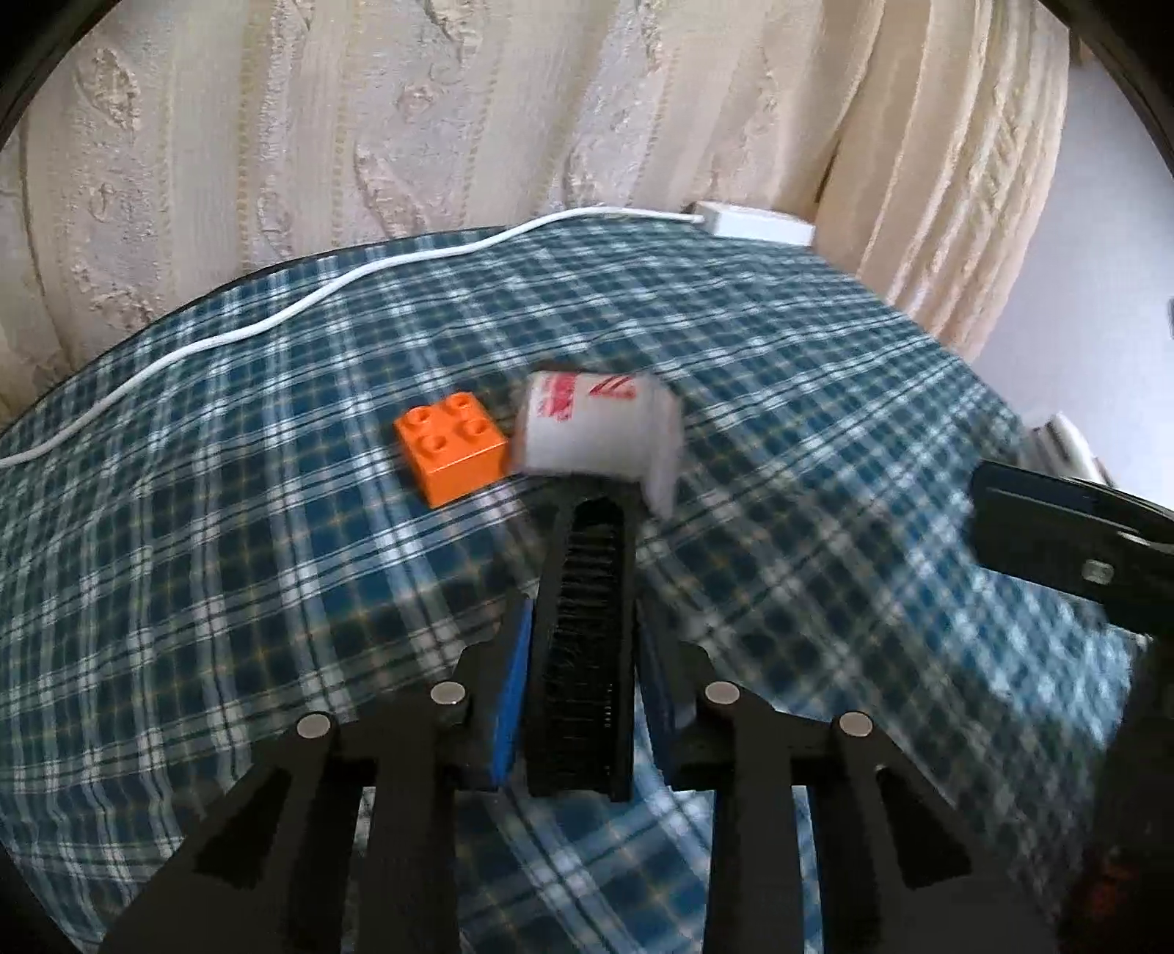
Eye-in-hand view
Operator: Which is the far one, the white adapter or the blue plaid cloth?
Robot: the white adapter
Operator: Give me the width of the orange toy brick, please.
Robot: 3cm
